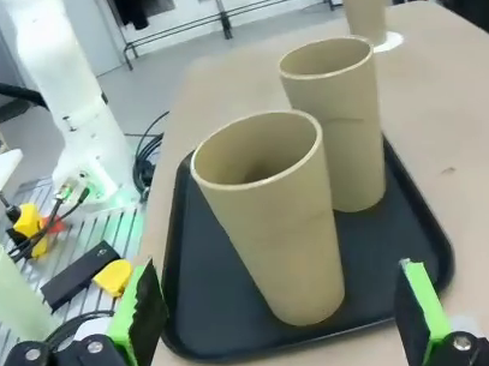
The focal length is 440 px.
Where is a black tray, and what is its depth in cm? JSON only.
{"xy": [221, 319], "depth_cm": 35.6}
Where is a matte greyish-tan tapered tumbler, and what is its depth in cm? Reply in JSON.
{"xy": [296, 261], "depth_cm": 28.4}
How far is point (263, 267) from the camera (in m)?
0.29
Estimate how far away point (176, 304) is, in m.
0.38
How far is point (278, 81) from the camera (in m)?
0.74
